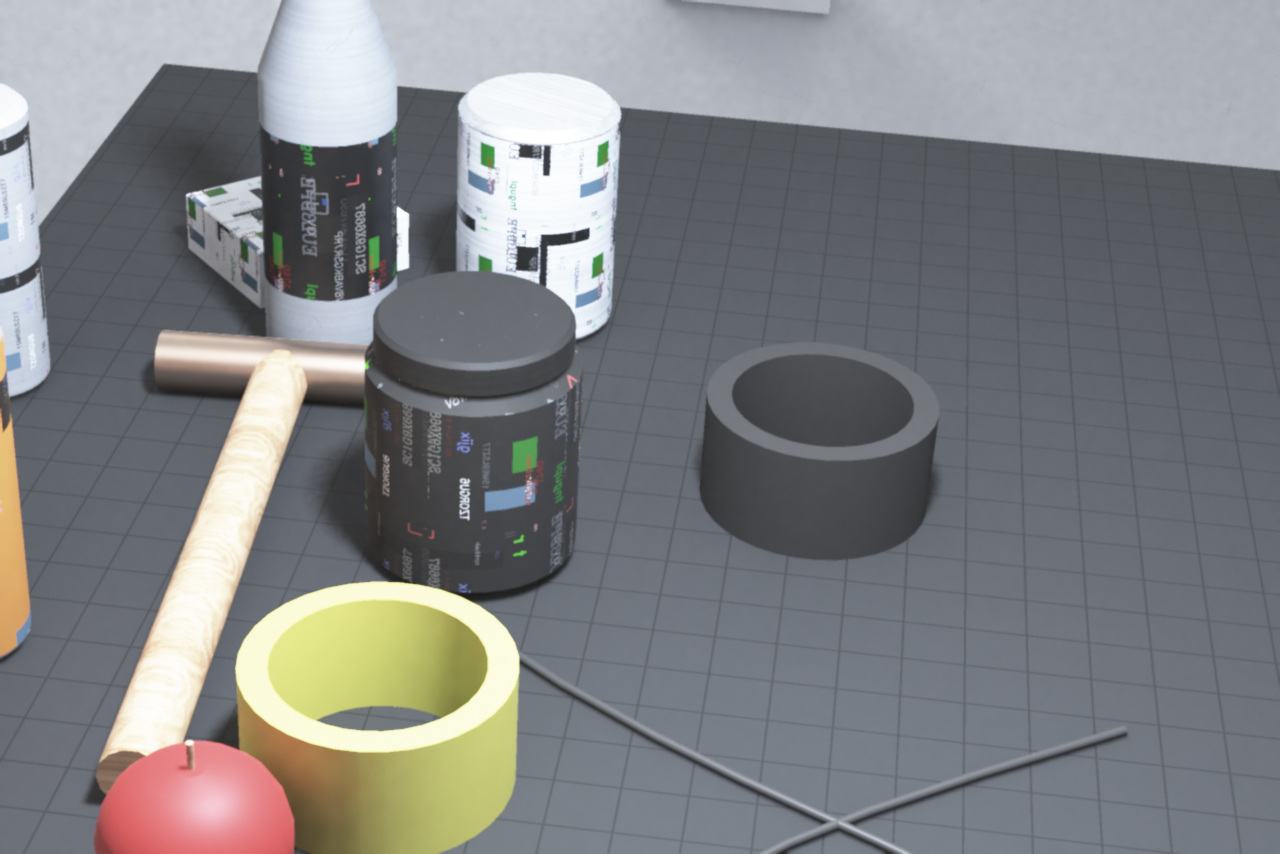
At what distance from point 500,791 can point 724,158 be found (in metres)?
0.562

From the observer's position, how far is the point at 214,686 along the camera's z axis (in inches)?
34.99

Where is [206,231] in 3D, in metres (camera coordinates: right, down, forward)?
(-0.210, -0.095, 1.164)

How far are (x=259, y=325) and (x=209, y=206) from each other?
0.246 ft

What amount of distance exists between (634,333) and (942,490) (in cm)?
18.4

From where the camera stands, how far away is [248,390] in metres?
1.031

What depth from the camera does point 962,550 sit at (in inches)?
39.05

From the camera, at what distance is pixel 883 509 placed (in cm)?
97.6

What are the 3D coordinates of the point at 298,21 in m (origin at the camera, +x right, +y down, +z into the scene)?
(-0.144, -0.171, 1.011)

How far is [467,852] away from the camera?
817 millimetres

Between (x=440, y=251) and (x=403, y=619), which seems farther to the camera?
(x=440, y=251)

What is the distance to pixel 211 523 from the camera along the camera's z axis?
936 mm

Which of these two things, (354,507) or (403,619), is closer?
(403,619)

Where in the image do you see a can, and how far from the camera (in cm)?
(541,187), 107.3 cm

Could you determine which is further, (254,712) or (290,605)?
(290,605)

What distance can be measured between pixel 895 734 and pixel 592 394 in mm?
265

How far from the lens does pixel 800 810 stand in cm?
84.2

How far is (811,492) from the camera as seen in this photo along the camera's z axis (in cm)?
96.4
